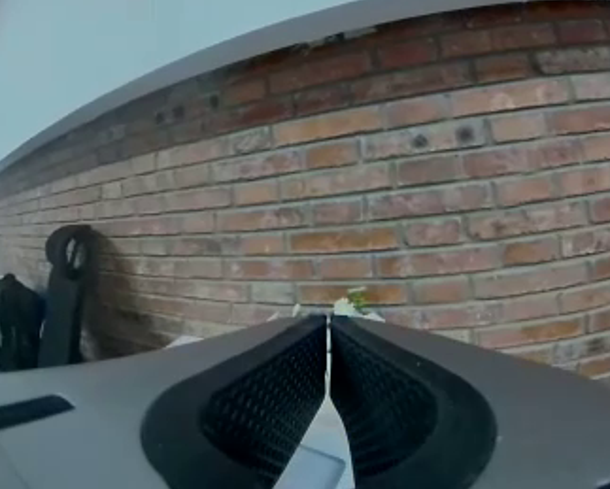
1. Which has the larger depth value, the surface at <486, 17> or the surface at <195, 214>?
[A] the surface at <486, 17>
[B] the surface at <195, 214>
B
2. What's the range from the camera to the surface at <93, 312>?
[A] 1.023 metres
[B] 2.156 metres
A
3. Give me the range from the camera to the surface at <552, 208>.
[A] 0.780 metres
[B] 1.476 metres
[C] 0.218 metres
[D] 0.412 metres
D
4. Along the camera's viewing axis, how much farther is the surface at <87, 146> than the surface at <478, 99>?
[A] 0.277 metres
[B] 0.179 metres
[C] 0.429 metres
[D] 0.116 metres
C
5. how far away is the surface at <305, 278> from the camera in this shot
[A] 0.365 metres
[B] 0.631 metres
B
